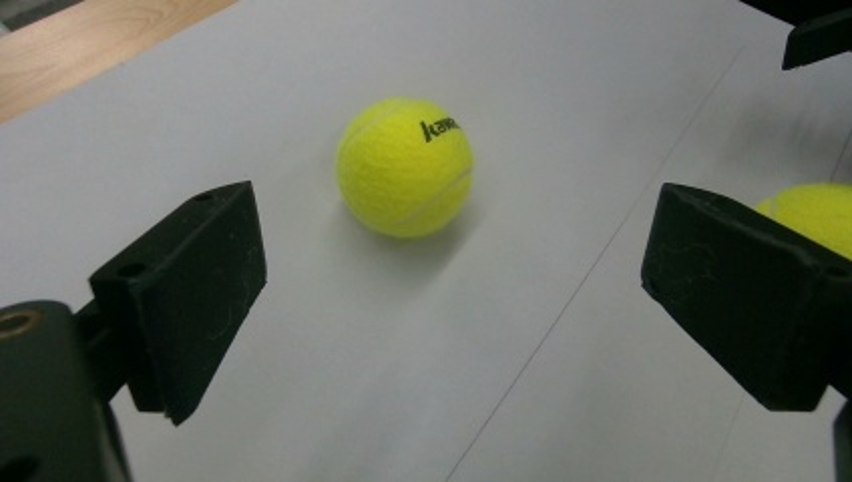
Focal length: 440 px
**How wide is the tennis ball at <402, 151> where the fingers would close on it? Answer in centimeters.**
6.1

